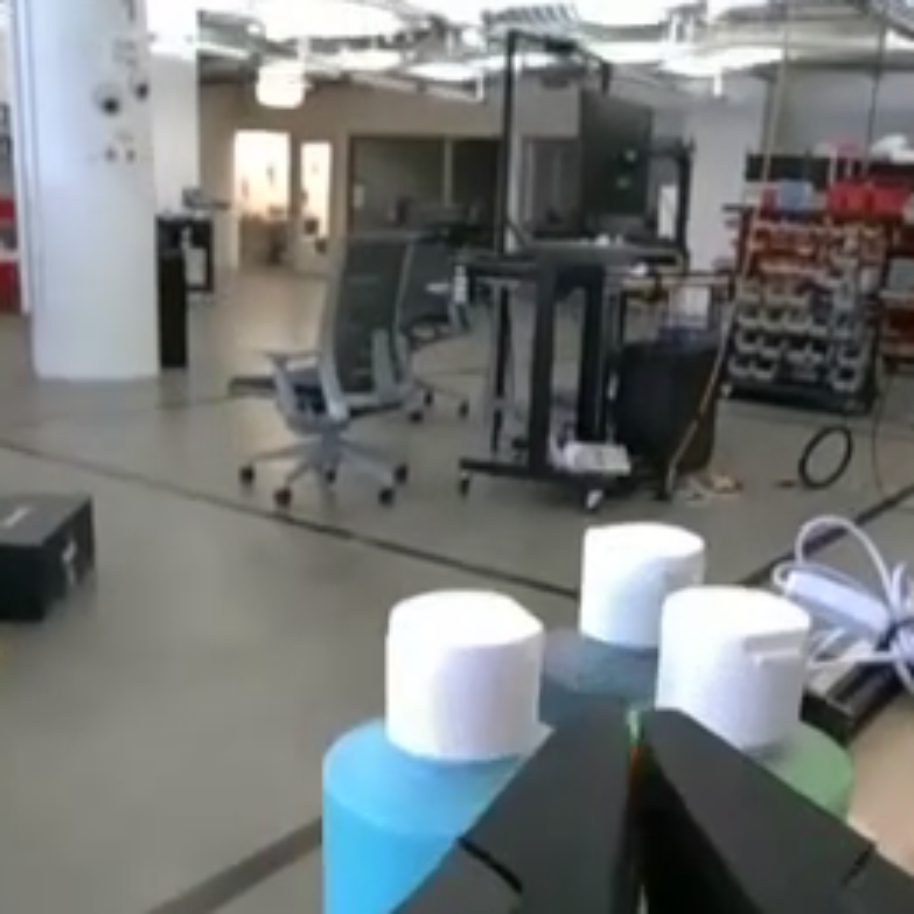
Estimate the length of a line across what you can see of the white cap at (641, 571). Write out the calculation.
True size ≈ 2.8 cm
Edge pixels: (637, 647), (644, 524)
Size in pixels = √((644 - 637)² + (647 - 524)²) = 123 px
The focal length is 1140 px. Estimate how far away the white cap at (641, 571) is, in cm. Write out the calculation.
Depth = focal length · true size / size in pixels = 1140 · 2.8 / 123 = 26.0 cm
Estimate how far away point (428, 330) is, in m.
4.777
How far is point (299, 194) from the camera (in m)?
5.884
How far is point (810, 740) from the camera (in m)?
0.213
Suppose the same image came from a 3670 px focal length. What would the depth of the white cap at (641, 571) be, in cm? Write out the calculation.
Depth = focal length · true size / size in pixels = 3670 · 2.8 / 123 = 83.5 cm
